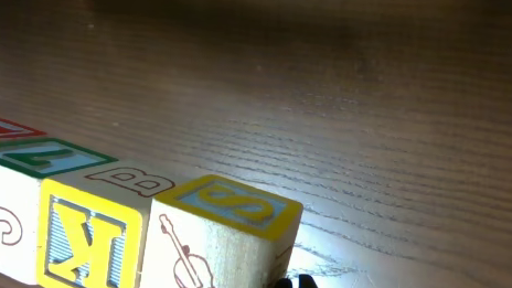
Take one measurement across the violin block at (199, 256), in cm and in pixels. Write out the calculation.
Actual size ≈ 3.1 cm
Edges: (146, 239), (274, 281)
Size in pixels = √((274 − 146)² + (281 − 239)²) = 135 px
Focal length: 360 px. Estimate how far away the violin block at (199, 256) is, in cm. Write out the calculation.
Distance from the camera = focal length × actual size / size in pixels = 360 × 3.1 / 135 = 8.3 cm
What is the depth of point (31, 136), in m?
0.12
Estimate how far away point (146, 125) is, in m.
0.21
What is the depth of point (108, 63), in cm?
21.1
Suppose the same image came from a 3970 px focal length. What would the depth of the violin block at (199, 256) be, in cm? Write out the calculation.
Distance from the camera = focal length × actual size / size in pixels = 3970 × 3.1 / 135 = 91.2 cm
